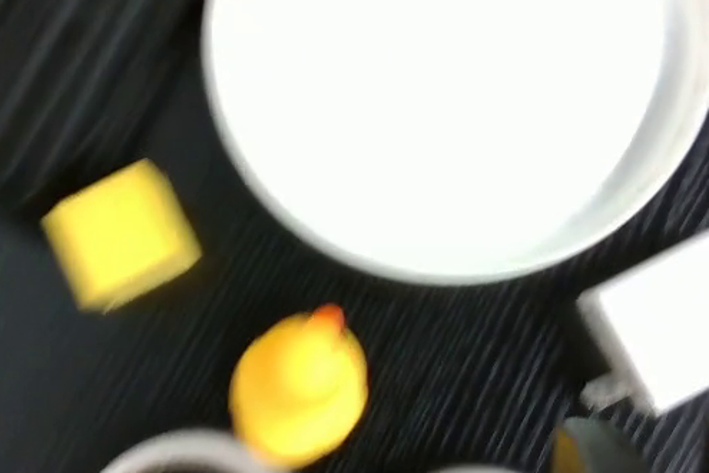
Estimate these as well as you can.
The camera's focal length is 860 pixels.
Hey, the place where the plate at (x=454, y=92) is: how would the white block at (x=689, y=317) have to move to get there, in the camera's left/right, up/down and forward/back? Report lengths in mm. 74 millimetres left; 88 millimetres up; 48 millimetres forward
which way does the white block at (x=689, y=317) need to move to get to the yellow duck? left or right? left
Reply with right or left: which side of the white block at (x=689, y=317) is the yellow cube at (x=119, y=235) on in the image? left
